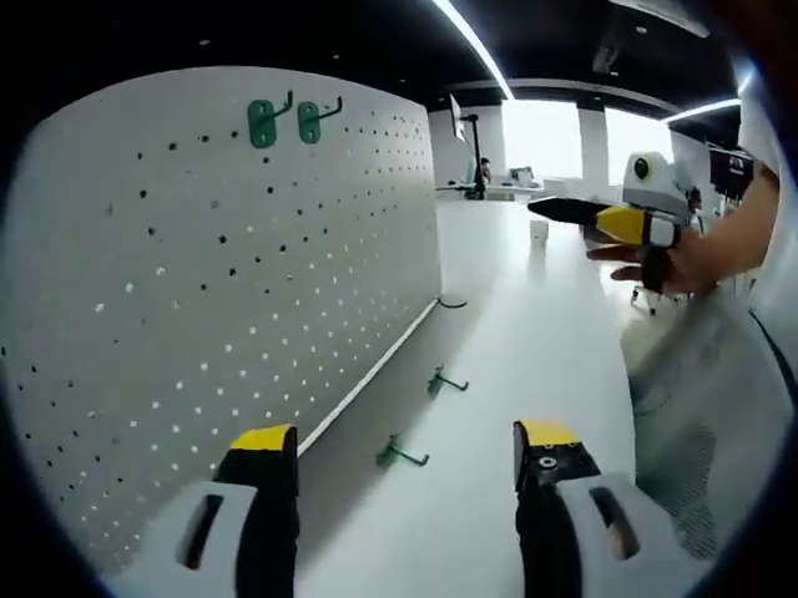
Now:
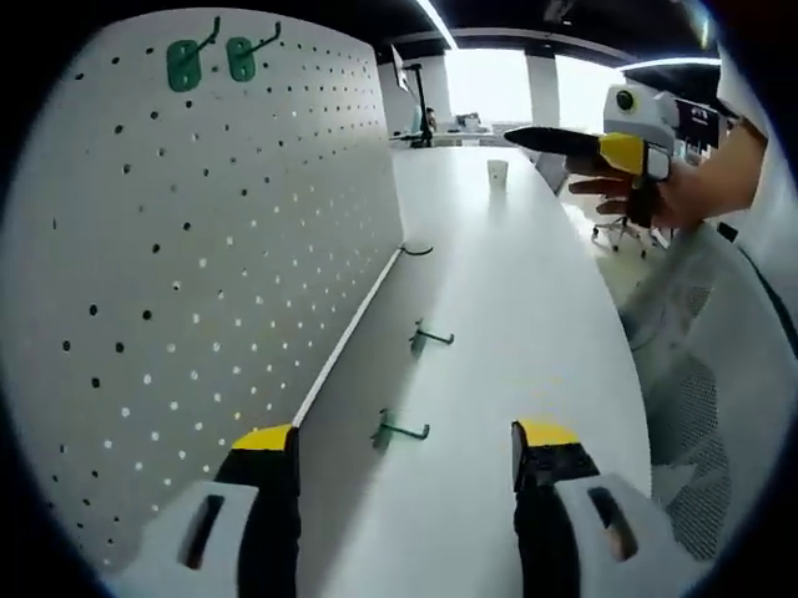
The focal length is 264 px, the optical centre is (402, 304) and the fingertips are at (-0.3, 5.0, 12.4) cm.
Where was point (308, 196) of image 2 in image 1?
[358, 247]
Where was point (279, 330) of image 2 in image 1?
[301, 368]
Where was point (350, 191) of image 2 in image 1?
[396, 244]
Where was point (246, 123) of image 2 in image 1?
[311, 181]
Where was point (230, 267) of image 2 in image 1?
[286, 298]
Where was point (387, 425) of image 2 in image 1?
[394, 448]
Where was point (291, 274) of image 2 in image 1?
[335, 311]
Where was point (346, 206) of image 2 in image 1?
[390, 257]
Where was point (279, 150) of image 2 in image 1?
[337, 205]
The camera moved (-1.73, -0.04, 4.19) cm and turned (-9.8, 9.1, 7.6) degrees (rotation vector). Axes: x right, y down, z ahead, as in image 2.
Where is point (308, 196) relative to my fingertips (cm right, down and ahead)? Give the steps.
Same point in image 1: (358, 247)
Lens distortion: small
Without the rotation = (358, 247) rotated by (9.8, -9.1, -7.6) degrees = (299, 204)
Parallax in x = 299 - 308 = -9 px, too small to triangulate
Estimated depth ~ 21.8 cm
Right of the camera ~ -8.7 cm
Down from the camera ~ -10.0 cm
From the fingertips = (right, down, depth) - fingertips = (-8.7, -10.0, 21.8) - (-0.3, 5.0, 12.4) = (-8.4, -15.0, 9.4) cm
If I closed now, would that point be between the fingertips? no
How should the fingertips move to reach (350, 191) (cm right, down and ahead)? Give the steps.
Same point in image 1: (396, 244)
Lens distortion: too large to triangulate
Estimated depth ~ 28.6 cm
Right of the camera ~ -6.1 cm
Down from the camera ~ -13.3 cm
From the fingertips = (right, down, depth) - fingertips = (-6.1, -13.3, 28.6) - (-0.3, 5.0, 12.4) = (-5.8, -18.3, 16.2) cm
If I closed now, would that point be between the fingertips? no
